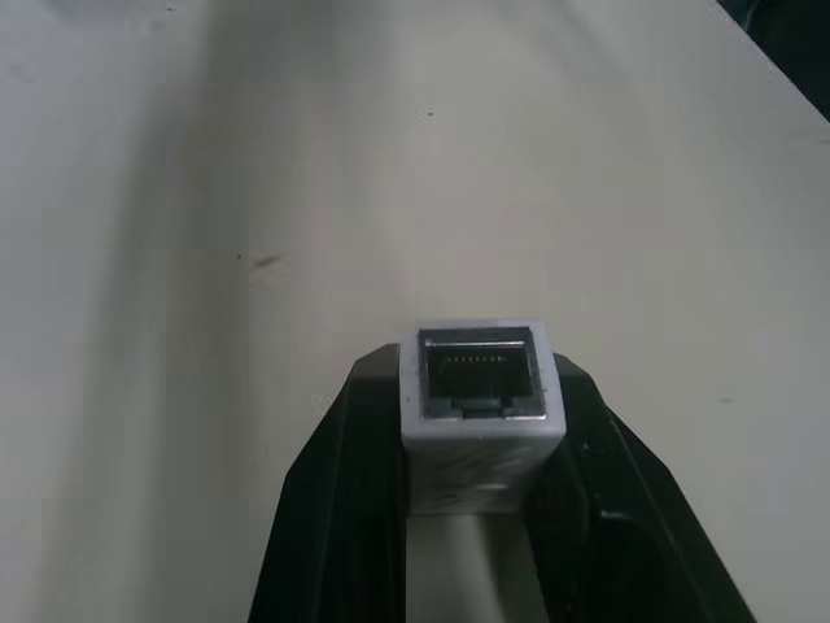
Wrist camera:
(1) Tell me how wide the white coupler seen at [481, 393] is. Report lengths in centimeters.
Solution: 2.1 cm.
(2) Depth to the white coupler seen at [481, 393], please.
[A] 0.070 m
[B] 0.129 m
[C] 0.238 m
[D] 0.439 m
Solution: [A] 0.070 m
